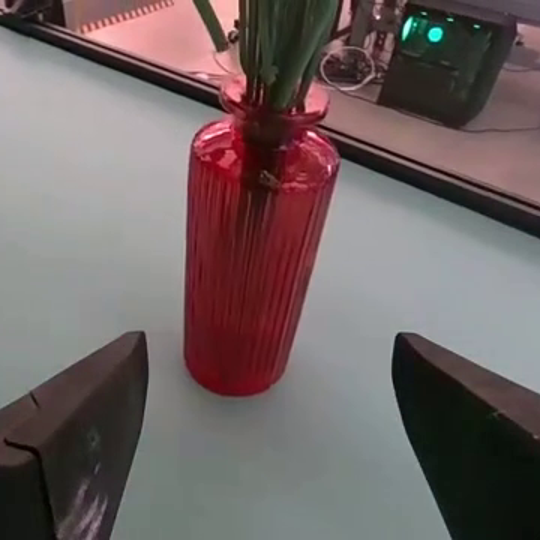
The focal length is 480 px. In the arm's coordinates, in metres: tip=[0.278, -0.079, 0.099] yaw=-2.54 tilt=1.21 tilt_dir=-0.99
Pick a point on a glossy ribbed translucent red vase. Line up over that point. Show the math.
Glossy ribbed translucent red vase: pixel (263, 162)
Where the gripper would land: (242, 533)
Gap right in the image ~ -0.001 m
Gap up in the image ~ 0.060 m
Image right, in the arm's axes = (cos(yaw), sin(yaw)) = (cos(-2.54), sin(-2.54)) = (-0.824, -0.566)
Image up, in the arm's axes = (-sin(yaw), cos(yaw)) = (0.566, -0.824)
Move = gap right * image right + gap up * image up = -0.001 * (-0.824, -0.566) + 0.060 * (0.566, -0.824) = (0.035, -0.049) m
New position = tip + move = (0.278, -0.079) + (0.035, -0.049) = (0.313, -0.128) m
Length of the move = sqrt(0.035**2 + (-0.049)**2) = 0.060 m
Lined up already (within 0.02 m)? 0.060 >= 0.02, so no
